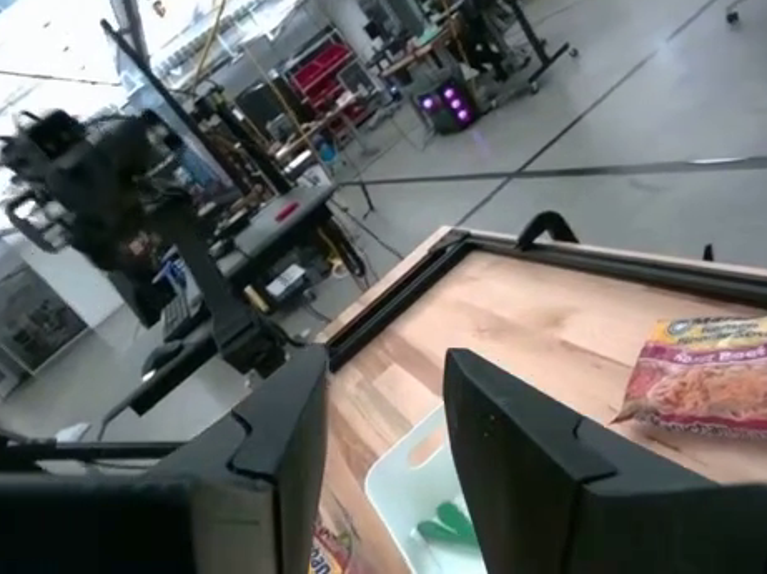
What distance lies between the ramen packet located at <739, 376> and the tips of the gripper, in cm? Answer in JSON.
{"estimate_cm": 36.2}
